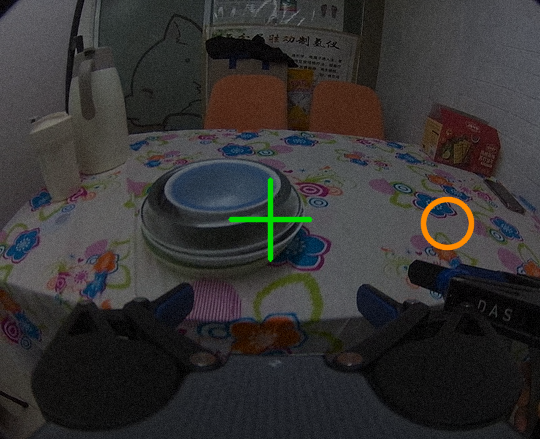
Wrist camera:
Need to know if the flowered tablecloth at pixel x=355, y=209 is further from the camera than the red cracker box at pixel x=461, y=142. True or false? False
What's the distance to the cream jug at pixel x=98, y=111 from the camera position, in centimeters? 33.8cm
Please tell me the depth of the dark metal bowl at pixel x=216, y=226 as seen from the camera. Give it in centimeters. 19.0cm
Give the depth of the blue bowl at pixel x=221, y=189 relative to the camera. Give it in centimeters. 26.5cm
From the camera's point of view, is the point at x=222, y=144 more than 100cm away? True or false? False
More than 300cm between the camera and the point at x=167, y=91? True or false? False
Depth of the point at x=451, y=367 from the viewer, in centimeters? 4.7cm
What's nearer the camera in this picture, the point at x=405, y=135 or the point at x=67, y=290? The point at x=67, y=290
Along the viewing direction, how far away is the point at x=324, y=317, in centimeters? 19.3cm
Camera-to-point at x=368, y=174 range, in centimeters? 44.4cm
